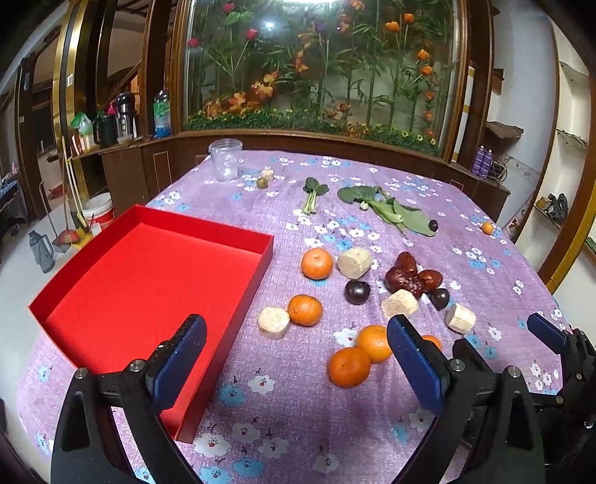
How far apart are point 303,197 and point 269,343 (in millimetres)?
314

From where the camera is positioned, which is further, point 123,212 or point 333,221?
point 123,212

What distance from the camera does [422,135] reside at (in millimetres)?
1208

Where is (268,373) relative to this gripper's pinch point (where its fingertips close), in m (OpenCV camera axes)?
(-0.024, 0.068, 0.040)

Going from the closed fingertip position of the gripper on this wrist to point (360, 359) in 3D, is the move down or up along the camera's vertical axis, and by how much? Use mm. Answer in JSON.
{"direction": "down", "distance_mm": 50}

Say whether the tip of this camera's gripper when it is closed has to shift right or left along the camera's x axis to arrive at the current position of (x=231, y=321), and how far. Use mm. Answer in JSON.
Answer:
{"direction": "left", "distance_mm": 53}

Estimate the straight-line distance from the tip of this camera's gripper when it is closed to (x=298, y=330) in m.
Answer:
0.089

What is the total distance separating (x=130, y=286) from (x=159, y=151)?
134.8 centimetres

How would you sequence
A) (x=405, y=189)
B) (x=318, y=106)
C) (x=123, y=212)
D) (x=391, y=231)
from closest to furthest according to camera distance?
(x=391, y=231) < (x=405, y=189) < (x=318, y=106) < (x=123, y=212)

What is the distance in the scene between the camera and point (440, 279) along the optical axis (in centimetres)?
25.2

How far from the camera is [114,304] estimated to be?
18.7 cm

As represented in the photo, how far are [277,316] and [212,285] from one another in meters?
0.087

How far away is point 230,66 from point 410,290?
147.6cm

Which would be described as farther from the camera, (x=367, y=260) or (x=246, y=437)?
(x=367, y=260)

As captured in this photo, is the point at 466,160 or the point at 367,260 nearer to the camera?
the point at 367,260

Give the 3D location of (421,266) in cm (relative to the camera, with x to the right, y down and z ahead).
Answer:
(18.3, 2.3, 30.2)

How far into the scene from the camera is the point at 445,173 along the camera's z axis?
4.128 feet

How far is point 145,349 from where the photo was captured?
162mm

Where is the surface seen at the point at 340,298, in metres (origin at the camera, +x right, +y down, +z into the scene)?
(0.048, 0.052, 0.247)

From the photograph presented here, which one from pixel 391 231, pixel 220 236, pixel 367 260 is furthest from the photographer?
pixel 391 231

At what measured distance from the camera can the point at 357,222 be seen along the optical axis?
0.375m

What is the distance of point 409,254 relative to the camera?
0.924 feet

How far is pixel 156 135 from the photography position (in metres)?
1.141

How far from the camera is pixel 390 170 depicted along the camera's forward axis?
664 millimetres

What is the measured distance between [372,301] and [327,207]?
0.224m

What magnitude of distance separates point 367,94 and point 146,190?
1.531 meters

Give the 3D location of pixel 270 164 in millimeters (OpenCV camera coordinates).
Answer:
(-75, -242, 605)
